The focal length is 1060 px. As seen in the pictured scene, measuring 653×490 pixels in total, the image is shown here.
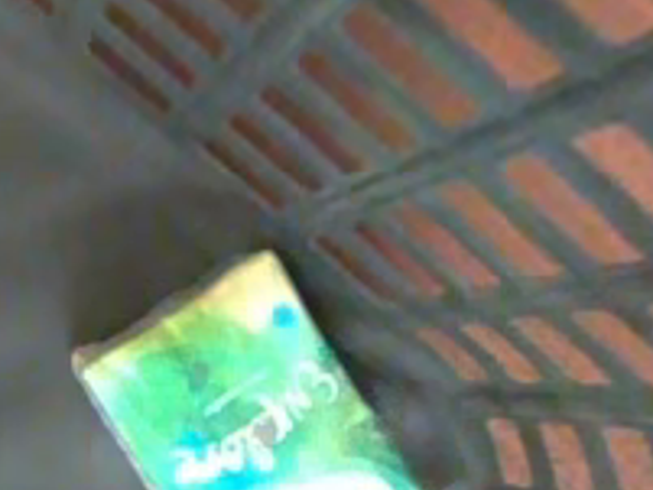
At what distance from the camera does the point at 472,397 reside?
27.5cm

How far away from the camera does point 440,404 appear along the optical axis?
28.4 cm

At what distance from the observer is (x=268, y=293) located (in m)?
0.254

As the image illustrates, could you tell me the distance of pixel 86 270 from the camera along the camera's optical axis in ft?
0.857

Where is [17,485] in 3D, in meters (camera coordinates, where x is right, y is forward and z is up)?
(-0.073, 0.254, -0.056)

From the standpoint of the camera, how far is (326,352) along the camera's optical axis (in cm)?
25.7

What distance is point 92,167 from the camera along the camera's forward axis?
0.863 ft

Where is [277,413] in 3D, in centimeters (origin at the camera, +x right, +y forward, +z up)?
(-1.2, 25.0, -3.9)

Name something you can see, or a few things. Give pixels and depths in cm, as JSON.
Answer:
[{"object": "green packet", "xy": [248, 449], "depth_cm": 24.7}]

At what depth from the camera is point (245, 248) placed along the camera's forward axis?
27.3 centimetres

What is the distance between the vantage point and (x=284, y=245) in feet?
0.903
